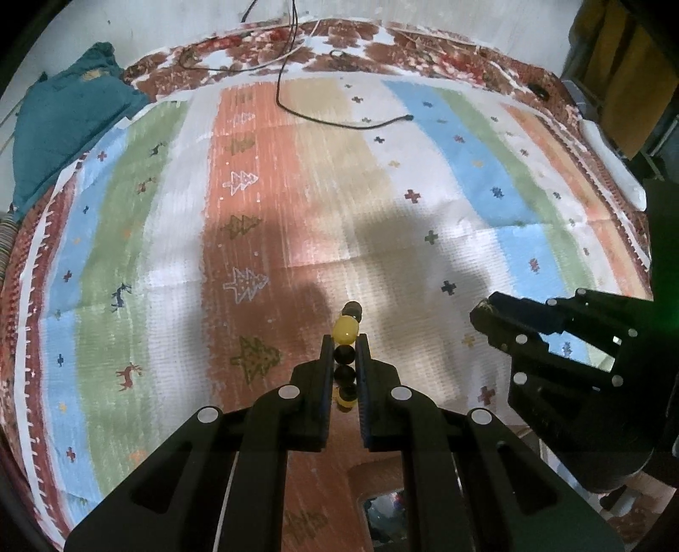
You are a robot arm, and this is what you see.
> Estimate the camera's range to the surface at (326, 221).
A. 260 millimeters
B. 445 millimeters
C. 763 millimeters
A
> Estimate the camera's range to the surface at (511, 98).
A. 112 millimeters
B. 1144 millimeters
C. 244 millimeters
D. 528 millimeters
D
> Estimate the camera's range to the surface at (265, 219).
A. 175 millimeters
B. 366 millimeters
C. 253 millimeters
C
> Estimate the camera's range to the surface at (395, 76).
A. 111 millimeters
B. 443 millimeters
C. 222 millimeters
B
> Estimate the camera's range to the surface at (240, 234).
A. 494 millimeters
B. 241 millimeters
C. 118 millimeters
B
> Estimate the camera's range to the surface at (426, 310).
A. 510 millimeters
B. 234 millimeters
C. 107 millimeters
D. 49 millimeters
B
